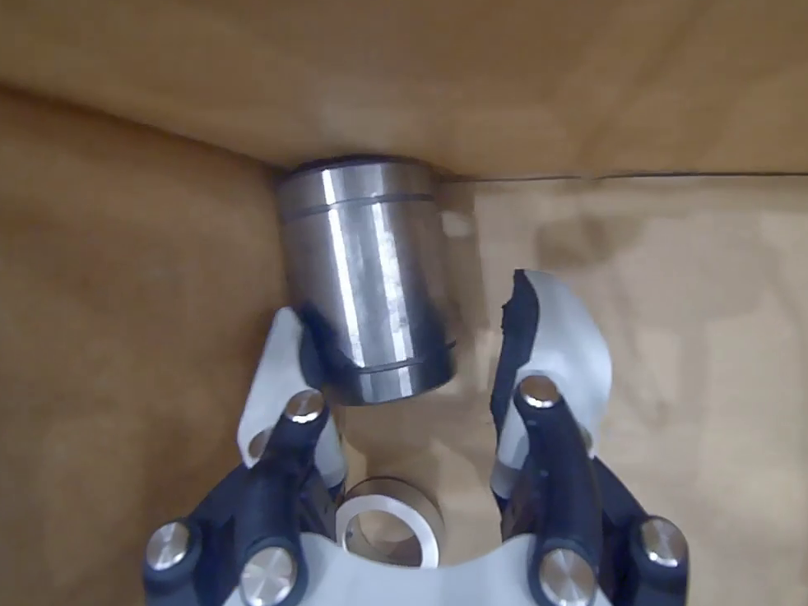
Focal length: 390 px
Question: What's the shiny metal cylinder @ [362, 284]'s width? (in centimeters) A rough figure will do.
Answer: about 5 centimeters

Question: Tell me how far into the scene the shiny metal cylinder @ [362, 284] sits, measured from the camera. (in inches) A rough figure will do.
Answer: about 4 inches

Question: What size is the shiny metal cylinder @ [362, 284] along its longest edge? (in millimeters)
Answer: about 67 millimeters

